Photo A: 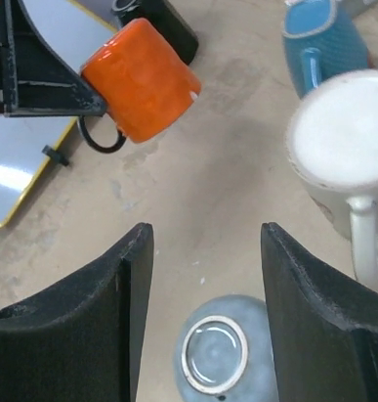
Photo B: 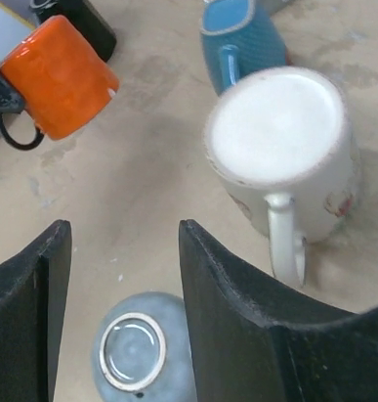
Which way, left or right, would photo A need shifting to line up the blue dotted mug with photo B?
left
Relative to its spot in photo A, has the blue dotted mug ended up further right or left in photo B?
left
